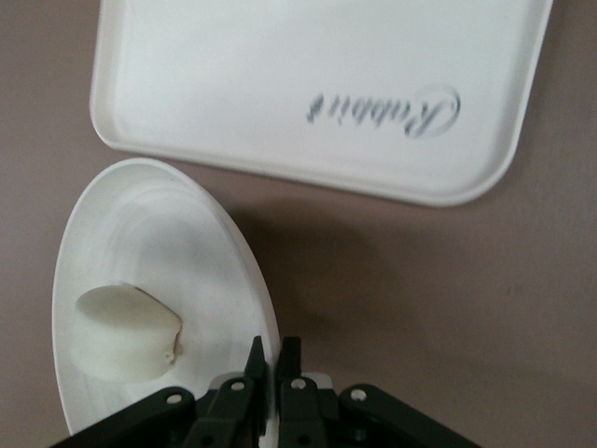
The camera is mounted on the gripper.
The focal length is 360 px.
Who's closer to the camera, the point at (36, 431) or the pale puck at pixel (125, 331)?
That would be the pale puck at pixel (125, 331).
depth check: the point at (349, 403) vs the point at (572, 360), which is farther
The point at (572, 360) is more distant.
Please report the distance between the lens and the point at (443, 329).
Somewhere near 19.4 cm.
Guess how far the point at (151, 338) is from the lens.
About 19.6 cm.
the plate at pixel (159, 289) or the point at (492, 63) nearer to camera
The closer one is the point at (492, 63).
